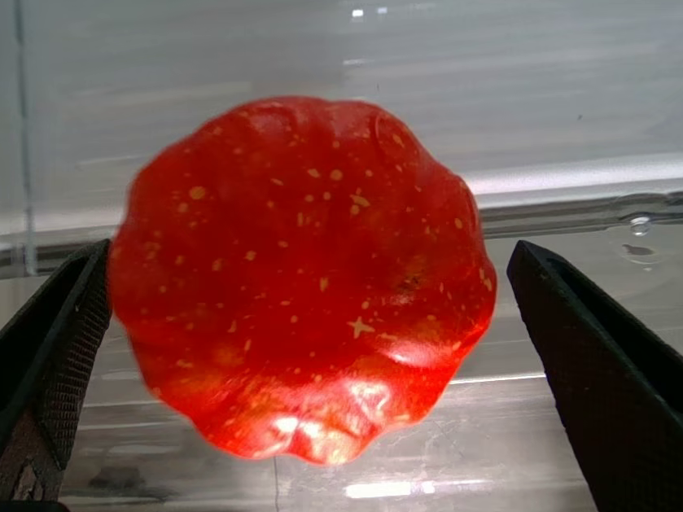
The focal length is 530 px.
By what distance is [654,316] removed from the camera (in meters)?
0.225

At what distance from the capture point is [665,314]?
0.225 meters

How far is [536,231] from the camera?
0.722 feet

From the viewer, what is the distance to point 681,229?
227mm

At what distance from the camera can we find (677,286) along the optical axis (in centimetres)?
22.6

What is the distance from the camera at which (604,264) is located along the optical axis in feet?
0.734

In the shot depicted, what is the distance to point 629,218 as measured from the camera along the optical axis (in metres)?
0.225

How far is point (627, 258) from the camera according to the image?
225mm
